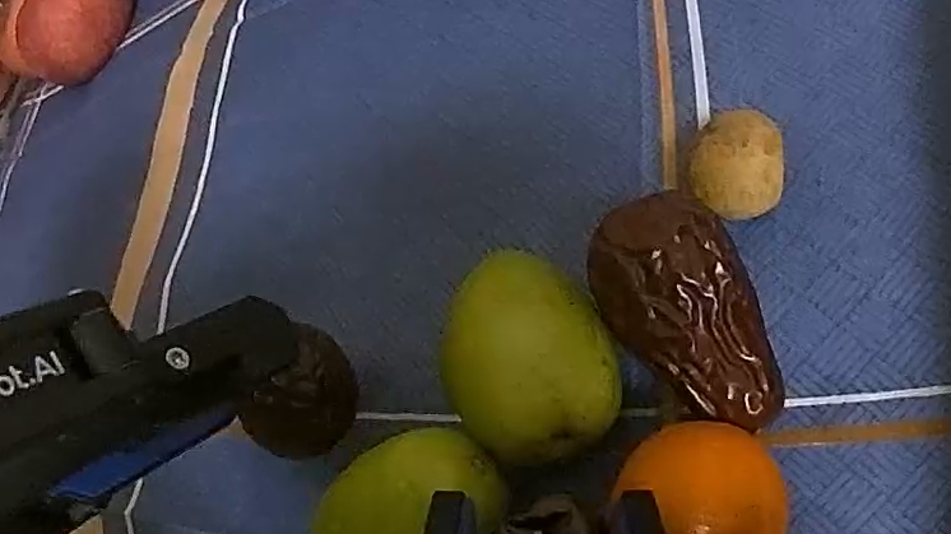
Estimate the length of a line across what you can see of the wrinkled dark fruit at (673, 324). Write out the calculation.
Physical size ≈ 2.9 cm
Edge pixels: (624, 347), (753, 287)
Size in the image = √((753 - 624)² + (347 - 287)²) = 142 px
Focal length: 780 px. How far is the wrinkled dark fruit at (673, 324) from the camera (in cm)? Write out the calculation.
Depth = focal length · physical size / size in the image = 780 · 2.9 / 142 = 15.9 cm
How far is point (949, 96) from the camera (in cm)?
16.0
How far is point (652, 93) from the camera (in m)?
0.199
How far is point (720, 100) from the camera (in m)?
0.189
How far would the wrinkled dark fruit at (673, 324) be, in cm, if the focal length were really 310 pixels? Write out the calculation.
Depth = focal length · physical size / size in the image = 310 · 2.9 / 142 = 6.3 cm
